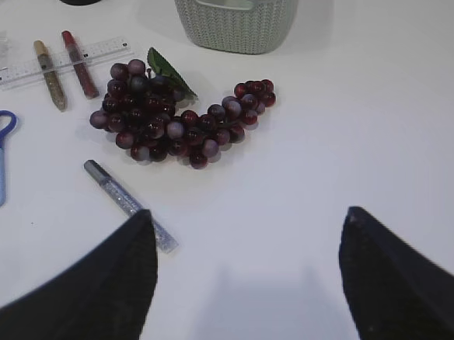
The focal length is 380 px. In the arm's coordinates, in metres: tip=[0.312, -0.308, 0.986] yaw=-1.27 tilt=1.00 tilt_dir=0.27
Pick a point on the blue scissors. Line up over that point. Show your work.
Blue scissors: pixel (9, 128)
Where the gripper would land: (229, 321)
Offset right in the image ≈ -0.240 m
Offset up in the image ≈ 0.196 m
Image right, in the arm's axes = (cos(yaw), sin(yaw)) = (cos(-1.27), sin(-1.27)) = (0.296, -0.955)
Image up, in the arm's axes = (-sin(yaw), cos(yaw)) = (0.955, 0.296)
Move = offset right * image right + offset up * image up = -0.240 * (0.296, -0.955) + 0.196 * (0.955, 0.296) = (0.116, 0.287) m
Goal = tip + move = (0.312, -0.308) + (0.116, 0.287) = (0.428, -0.021) m
Length of the move = sqrt(0.116^2 + 0.287^2) = 0.310 m
Lined up to begin with (within 0.02 m)? 0.310 >= 0.02, so no
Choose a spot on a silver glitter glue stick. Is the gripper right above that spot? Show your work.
Silver glitter glue stick: pixel (114, 190)
Where the gripper would land: (229, 321)
Offset right in the image ≈ -0.110 m
Offset up in the image ≈ 0.115 m
Image right, in the arm's axes = (cos(yaw), sin(yaw)) = (cos(-1.27), sin(-1.27)) = (0.296, -0.955)
Image up, in the arm's axes = (-sin(yaw), cos(yaw)) = (0.955, 0.296)
Move = offset right * image right + offset up * image up = -0.110 * (0.296, -0.955) + 0.115 * (0.955, 0.296) = (0.077, 0.139) m
Goal = tip + move = (0.312, -0.308) + (0.077, 0.139) = (0.389, -0.169) m
Length of the move = sqrt(0.077^2 + 0.139^2) = 0.159 m
Lined up (within 0.02 m)? 0.159 >= 0.02, so no
